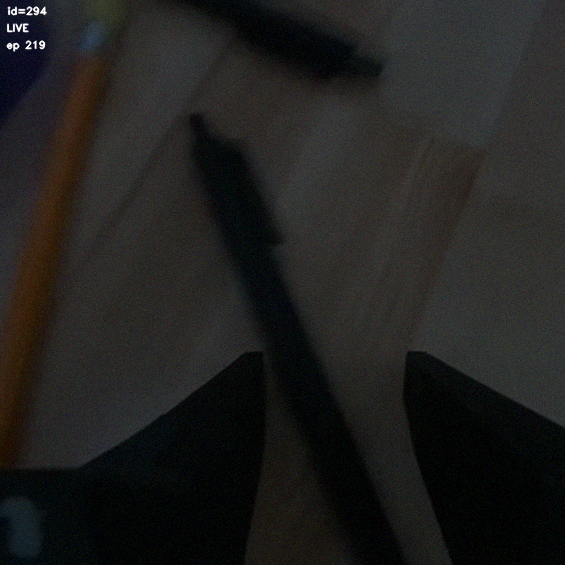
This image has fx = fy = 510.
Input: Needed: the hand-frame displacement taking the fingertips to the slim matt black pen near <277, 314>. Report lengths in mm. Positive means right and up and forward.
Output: (-14, 13, 3)
